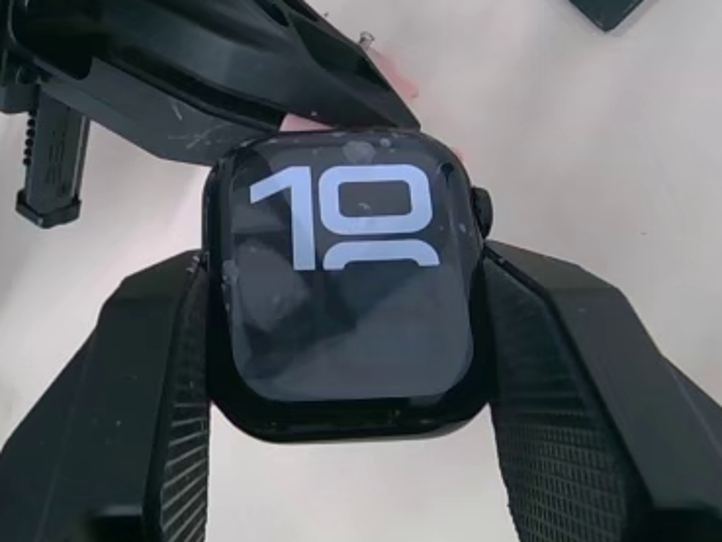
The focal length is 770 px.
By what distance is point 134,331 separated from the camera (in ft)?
0.248

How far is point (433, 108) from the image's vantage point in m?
0.202

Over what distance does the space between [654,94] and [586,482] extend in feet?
0.421

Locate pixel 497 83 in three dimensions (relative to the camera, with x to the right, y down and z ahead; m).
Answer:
(0.034, -0.047, 0.194)

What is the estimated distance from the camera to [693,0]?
174 mm

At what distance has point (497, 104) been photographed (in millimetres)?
193

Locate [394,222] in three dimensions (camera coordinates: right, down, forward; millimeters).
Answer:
(4, -6, 95)

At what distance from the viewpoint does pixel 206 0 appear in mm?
106

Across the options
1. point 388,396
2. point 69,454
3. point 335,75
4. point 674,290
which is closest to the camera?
point 69,454

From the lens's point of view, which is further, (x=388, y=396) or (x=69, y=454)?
(x=388, y=396)

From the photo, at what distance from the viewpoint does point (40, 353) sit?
26.4 centimetres

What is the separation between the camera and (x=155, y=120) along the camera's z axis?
115 millimetres

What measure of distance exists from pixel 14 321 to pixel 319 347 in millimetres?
224

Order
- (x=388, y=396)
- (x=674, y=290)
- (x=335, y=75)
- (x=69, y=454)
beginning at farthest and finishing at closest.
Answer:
(x=674, y=290)
(x=335, y=75)
(x=388, y=396)
(x=69, y=454)

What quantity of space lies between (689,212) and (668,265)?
12 millimetres

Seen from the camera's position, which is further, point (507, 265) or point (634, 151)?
point (634, 151)

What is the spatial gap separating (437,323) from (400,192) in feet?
0.058

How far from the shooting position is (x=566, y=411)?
7.3 centimetres

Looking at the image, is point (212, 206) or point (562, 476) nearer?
point (562, 476)

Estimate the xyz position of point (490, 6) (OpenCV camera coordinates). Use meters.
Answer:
(0.033, -0.068, 0.197)

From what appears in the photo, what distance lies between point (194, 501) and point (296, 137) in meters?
0.048

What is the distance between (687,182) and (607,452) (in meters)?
0.120

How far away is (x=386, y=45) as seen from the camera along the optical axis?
21.1 cm
